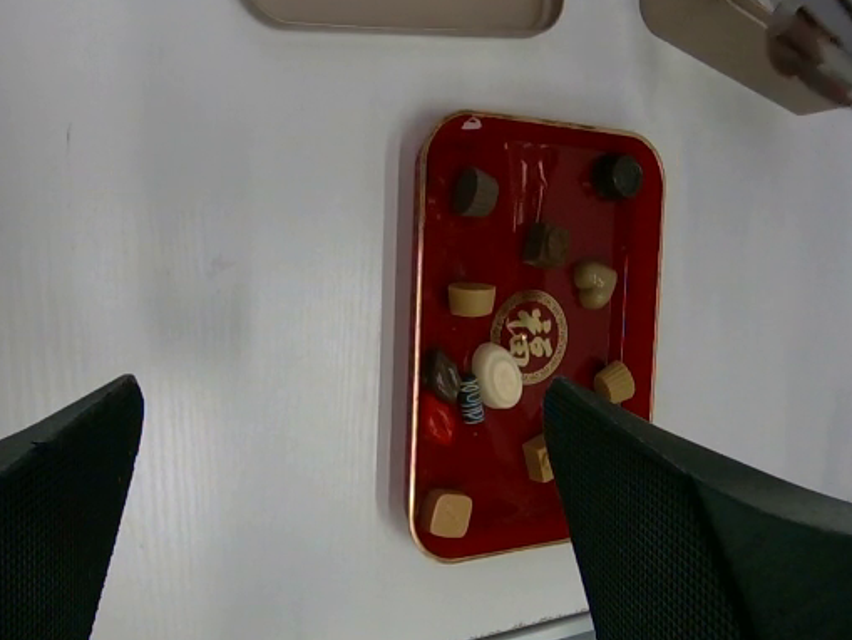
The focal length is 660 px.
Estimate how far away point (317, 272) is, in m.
0.328
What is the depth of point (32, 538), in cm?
9.8
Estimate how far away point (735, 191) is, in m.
0.445
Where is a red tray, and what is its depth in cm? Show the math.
Location: (539, 160)
Edges: (528, 546), (541, 121)
Size in the image = √((541 − 528)² + (546 − 121)²) = 425 px
True size ≈ 23.8 cm
Depth = focal length × true size / size in the image = 660 × 23.8 / 425 = 37.0 cm
